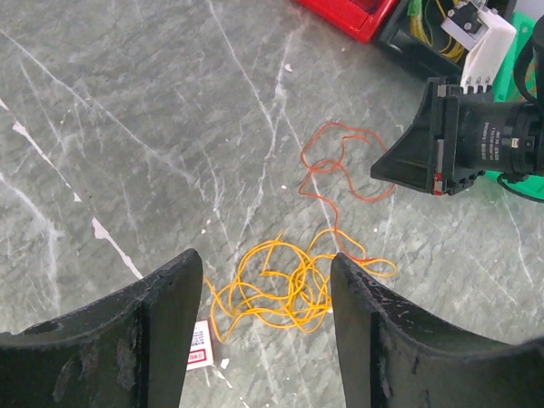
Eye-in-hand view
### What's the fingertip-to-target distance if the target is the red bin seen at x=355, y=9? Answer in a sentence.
Measured from the fingertips, the red bin seen at x=355, y=9 is 0.376 m away.

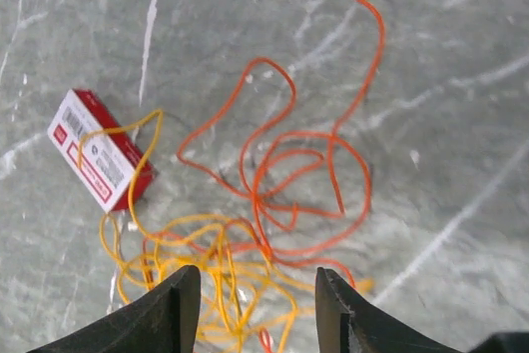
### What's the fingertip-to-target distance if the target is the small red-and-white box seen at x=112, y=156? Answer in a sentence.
Measured from the fingertips, the small red-and-white box seen at x=112, y=156 is 0.149 m away.

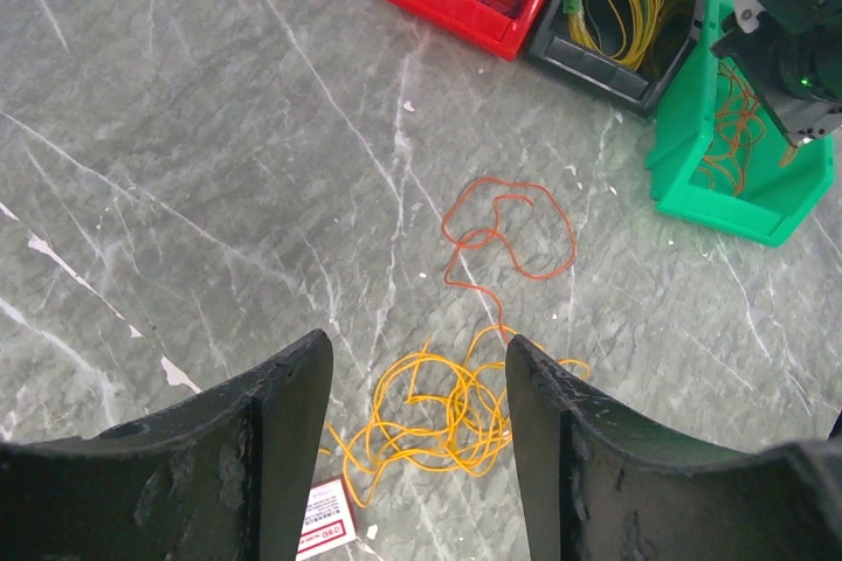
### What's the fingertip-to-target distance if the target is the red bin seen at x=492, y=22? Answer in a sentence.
Measured from the fingertips, the red bin seen at x=492, y=22 is 0.337 m away.

